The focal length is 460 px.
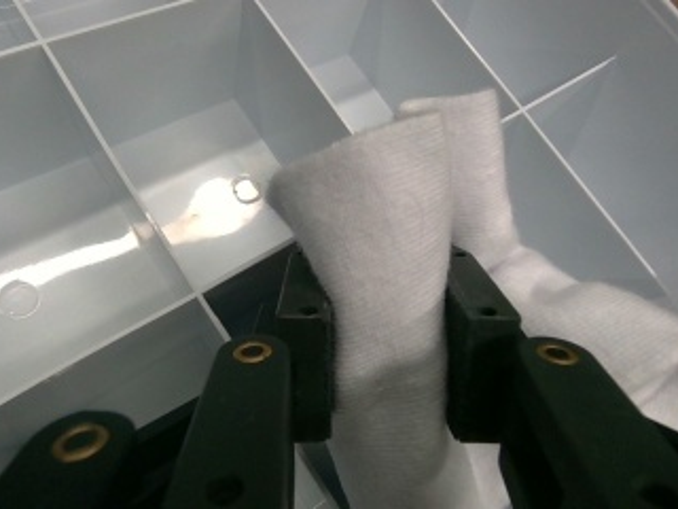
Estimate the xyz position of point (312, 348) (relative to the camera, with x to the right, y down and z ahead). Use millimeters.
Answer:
(-5, 16, 78)

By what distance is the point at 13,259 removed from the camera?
21.5 cm

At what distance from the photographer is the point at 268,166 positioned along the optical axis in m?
0.264

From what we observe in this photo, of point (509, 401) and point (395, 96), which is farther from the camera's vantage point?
point (395, 96)

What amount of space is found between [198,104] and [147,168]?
45mm

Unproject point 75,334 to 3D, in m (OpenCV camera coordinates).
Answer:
(-0.124, 0.037, 0.213)

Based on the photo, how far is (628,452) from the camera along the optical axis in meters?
0.053

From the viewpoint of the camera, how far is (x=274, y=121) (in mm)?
247

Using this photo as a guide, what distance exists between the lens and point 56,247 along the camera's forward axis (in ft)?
0.730

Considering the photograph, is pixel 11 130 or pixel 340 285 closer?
pixel 340 285

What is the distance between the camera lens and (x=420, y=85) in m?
0.282

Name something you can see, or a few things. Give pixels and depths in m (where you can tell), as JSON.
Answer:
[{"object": "white cloth", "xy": [393, 213], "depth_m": 0.080}, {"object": "pale blue-grey divided tray", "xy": [96, 128]}]

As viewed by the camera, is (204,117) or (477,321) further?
(204,117)

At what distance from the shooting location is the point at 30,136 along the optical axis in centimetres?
19.8

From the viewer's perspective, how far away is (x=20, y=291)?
0.212 m

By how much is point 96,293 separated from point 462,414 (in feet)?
0.645

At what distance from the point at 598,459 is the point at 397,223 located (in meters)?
0.044
